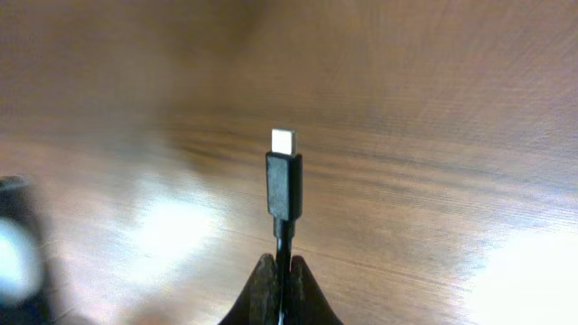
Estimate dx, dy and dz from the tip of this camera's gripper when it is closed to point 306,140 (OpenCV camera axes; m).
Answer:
(0.013, -0.049, 0.096)

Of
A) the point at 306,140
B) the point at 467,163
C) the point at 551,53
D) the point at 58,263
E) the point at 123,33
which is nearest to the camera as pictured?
the point at 551,53

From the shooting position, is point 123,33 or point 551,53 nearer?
point 551,53

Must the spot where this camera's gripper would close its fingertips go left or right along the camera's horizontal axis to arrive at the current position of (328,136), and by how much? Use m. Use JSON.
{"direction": "right", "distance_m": 0.027}

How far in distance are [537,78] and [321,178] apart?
124 mm

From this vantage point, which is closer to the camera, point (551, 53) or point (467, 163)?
point (551, 53)

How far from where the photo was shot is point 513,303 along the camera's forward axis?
0.178 meters

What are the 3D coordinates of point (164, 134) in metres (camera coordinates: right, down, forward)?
(-0.097, -0.021, 0.233)

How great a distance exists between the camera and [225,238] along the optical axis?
0.247 meters

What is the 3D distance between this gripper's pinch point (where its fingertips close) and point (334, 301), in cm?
15.6

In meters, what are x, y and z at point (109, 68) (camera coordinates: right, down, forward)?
(-0.140, -0.074, 0.231)

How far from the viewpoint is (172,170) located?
242 mm

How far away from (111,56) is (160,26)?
0.055 meters

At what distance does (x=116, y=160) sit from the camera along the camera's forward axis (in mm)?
263

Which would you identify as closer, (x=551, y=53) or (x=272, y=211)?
(x=272, y=211)

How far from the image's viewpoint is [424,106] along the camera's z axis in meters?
0.159

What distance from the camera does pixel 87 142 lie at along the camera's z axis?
0.270 meters

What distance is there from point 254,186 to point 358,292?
4.34 inches

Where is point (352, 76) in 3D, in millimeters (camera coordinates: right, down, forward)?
(38, -49, 168)

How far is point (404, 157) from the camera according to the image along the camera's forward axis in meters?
0.173

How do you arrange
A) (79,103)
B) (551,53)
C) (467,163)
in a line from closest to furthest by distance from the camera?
(551,53) < (467,163) < (79,103)

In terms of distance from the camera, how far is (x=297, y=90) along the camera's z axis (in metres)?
0.182

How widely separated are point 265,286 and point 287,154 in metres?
0.038

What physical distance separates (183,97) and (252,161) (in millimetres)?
69

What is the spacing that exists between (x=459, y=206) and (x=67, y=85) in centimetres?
31.9

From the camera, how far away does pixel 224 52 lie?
0.192 meters

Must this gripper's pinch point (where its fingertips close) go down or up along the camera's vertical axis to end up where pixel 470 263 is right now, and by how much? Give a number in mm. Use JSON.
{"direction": "down", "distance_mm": 28}
